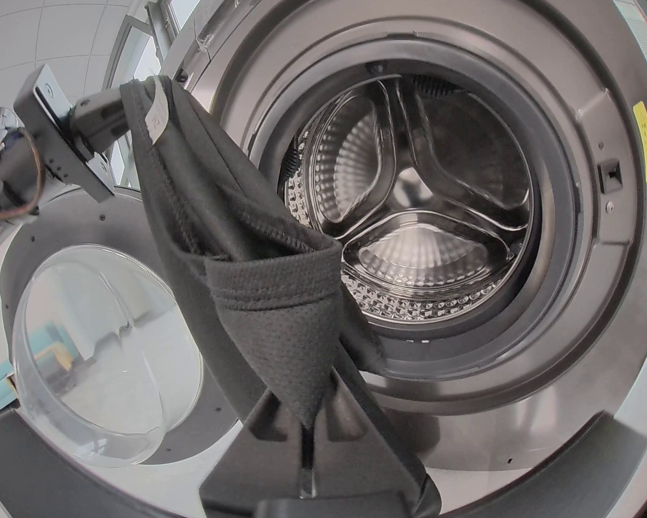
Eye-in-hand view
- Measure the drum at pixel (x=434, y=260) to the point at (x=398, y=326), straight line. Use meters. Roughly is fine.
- 0.23 meters.
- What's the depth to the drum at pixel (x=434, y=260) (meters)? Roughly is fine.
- 0.45 meters.
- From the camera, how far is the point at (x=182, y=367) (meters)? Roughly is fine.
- 0.23 meters.
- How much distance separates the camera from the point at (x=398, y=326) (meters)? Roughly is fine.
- 0.28 meters.
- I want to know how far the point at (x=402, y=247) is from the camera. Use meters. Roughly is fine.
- 0.47 meters.
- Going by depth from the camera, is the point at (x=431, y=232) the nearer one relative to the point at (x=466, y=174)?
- No.
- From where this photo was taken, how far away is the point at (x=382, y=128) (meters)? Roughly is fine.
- 0.38 meters.
